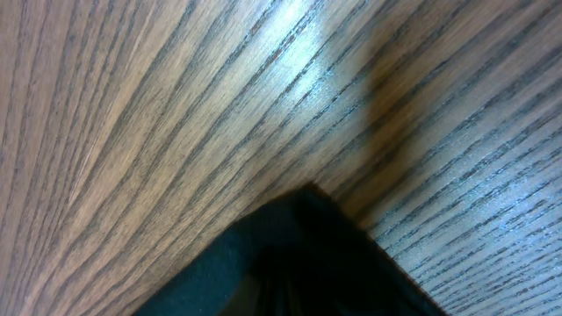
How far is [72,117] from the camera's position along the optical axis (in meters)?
0.103

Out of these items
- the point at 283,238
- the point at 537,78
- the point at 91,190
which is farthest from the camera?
the point at 91,190

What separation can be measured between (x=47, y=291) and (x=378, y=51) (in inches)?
7.77

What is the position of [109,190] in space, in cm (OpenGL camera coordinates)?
(-6.7, -1.3, -11.1)

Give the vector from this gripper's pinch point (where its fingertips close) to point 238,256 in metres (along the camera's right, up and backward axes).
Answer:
(-0.014, -0.001, -0.007)

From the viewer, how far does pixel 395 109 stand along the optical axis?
72 mm

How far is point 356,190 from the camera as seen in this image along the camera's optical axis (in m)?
0.082

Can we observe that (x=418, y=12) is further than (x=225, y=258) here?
No

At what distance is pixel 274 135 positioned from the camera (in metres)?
0.083

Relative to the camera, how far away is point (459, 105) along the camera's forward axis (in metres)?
0.067

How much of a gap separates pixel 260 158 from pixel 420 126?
45mm

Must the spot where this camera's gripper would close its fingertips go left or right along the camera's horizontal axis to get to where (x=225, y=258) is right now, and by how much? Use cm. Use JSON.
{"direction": "left", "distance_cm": 1.9}

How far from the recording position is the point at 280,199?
90mm

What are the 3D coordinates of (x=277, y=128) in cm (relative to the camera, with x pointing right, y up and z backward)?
(0.0, 0.8, -8.2)

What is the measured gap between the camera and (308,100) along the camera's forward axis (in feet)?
0.253

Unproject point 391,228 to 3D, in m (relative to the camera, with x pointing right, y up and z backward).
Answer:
(0.033, -0.021, -0.084)

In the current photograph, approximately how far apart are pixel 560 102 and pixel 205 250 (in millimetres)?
112

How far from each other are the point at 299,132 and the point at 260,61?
0.073ft

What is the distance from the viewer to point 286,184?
0.088 metres

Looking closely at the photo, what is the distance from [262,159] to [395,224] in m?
0.044

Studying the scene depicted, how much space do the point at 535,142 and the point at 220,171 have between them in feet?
0.275

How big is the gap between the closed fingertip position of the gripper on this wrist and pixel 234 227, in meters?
0.019

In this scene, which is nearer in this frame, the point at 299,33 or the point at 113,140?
the point at 299,33

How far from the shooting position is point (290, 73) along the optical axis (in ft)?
0.249

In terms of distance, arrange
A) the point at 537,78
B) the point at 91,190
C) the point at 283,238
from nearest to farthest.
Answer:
the point at 537,78
the point at 283,238
the point at 91,190

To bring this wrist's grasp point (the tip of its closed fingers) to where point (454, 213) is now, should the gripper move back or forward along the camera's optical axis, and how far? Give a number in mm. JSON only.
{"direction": "back", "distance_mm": 18}

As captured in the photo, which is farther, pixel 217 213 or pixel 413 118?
pixel 217 213
